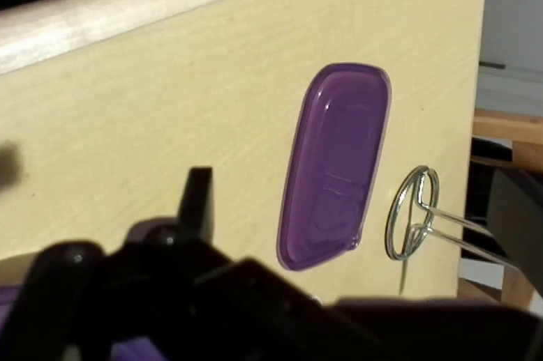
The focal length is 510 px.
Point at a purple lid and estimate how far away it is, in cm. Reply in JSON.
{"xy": [342, 123], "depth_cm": 50.4}
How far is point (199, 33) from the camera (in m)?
0.358
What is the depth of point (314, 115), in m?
0.471
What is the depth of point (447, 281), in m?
0.927
